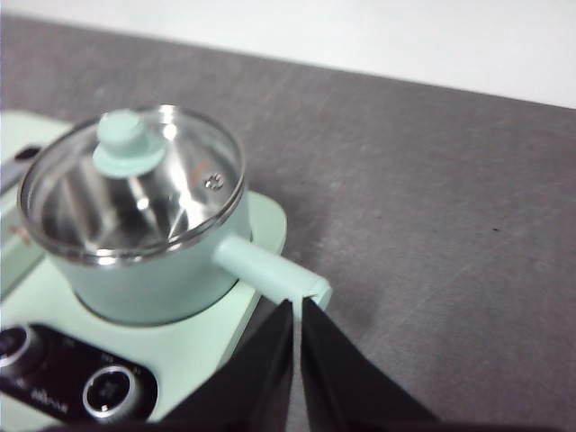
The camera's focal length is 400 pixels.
How far is the lid from the end of the gripper fingers, in cm?

~19.6cm

